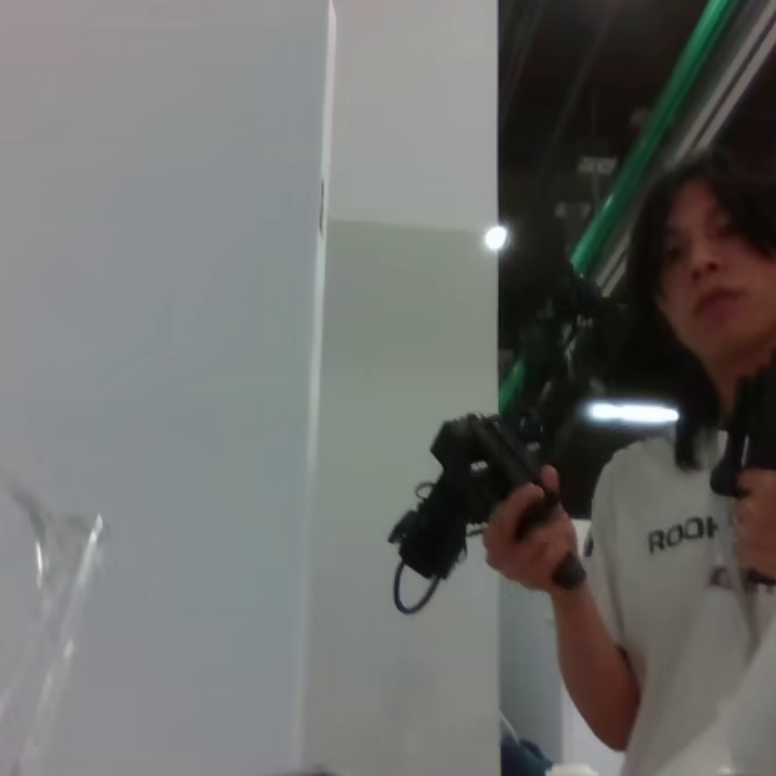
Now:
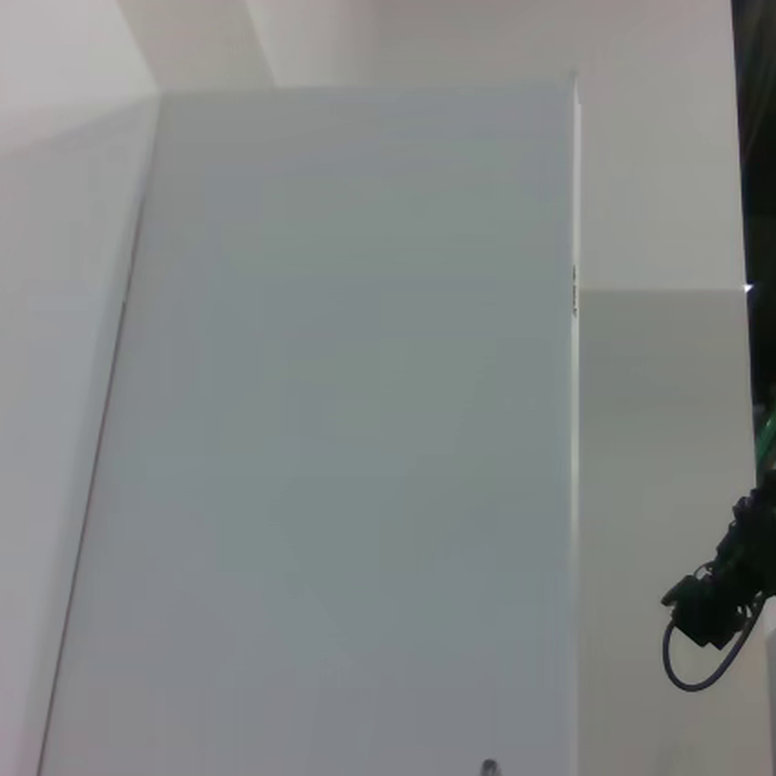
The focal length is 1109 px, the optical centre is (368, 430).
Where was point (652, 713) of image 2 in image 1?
[390, 639]
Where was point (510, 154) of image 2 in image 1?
[260, 58]
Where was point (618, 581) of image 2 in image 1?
[363, 512]
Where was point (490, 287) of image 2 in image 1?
[233, 198]
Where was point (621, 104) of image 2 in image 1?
[387, 35]
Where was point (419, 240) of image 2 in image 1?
[159, 141]
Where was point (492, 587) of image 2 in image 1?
[223, 511]
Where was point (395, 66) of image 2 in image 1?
out of view
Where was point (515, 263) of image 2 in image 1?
[261, 174]
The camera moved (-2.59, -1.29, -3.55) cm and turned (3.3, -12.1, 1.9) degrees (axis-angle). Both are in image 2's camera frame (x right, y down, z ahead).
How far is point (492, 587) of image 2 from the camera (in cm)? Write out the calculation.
Same point in image 1: (223, 511)
Lens distortion: small
Without the rotation = (223, 511) rotated by (-3.3, 12.1, -1.9) degrees = (462, 576)
Shift in x = 462 - 492 = -30 px
Pixels from centre = 462 - 368 = 94 px
Depth = (focal length × move right - pixels from centre × move ahead) / shift = (1109 × (-2.59) - 94 × (-3.55)) / (-30) = (-2872.31 - (-333.7)) / (-30) = -2538.61 / (-30) = 84.6 cm
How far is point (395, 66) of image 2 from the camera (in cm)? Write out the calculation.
Same point in image 1: out of view, so can't triangulate
Estimated depth ≈ 232.4 cm
